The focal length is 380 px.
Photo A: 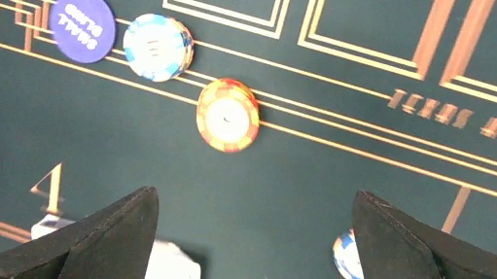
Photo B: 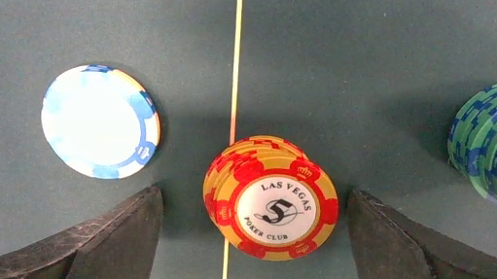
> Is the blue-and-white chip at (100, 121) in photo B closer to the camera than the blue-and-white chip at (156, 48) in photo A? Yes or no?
Yes.
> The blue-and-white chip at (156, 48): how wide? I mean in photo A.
Roughly 4.4 cm.
